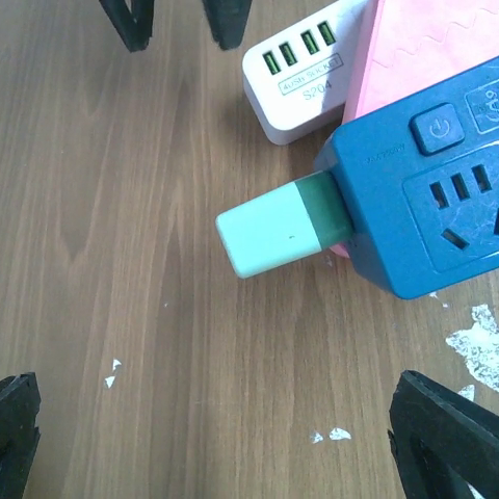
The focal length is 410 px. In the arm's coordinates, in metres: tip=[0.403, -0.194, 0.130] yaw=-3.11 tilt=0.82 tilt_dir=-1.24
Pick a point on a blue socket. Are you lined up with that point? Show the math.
Blue socket: at (445, 203)
Where the gripper would land if lowered straight down: (283, 394)
Gap right in the image ≈ 0.065 m
Gap up in the image ≈ 0.055 m
Image right, in the arm's axes = (cos(yaw), sin(yaw)) = (cos(-3.11), sin(-3.11)) = (-1.000, -0.032)
Image up, in the arm's axes = (-sin(yaw), cos(yaw)) = (0.032, -1.000)
Move = gap right × image right + gap up × image up = 0.065 × (-1.000, -0.032) + 0.055 × (0.032, -1.000) = (-0.063, -0.057) m
New position = tip + move = (0.403, -0.194) + (-0.063, -0.057) = (0.340, -0.251) m
Distance to move = √((-0.063)² + (-0.057)²) = 0.085 m
Lined up (within 0.02 m)? 0.085 ≥ 0.02, so no
